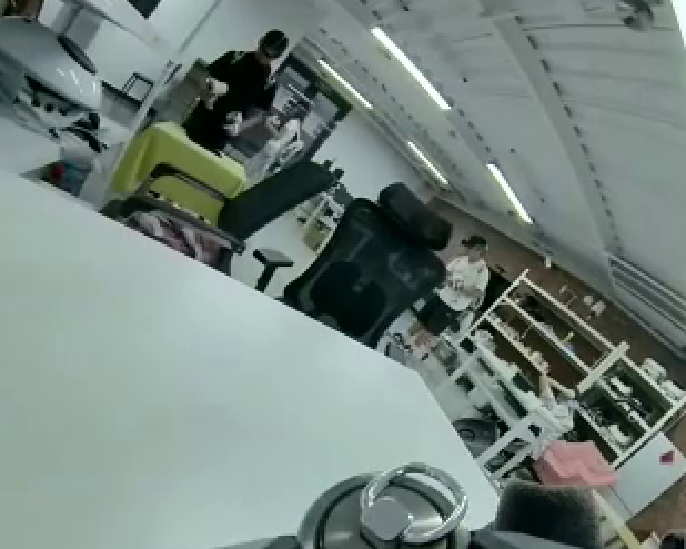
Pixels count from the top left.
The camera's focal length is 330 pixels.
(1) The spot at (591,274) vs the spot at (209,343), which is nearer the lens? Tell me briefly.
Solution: Closer: the spot at (209,343)
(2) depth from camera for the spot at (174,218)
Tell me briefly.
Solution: I'd estimate 1.02 m.
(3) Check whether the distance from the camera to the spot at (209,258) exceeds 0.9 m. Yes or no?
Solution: Yes.
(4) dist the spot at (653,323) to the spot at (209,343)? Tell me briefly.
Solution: Estimated: 5.18 m.
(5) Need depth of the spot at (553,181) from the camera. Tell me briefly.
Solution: That's 3.96 m.
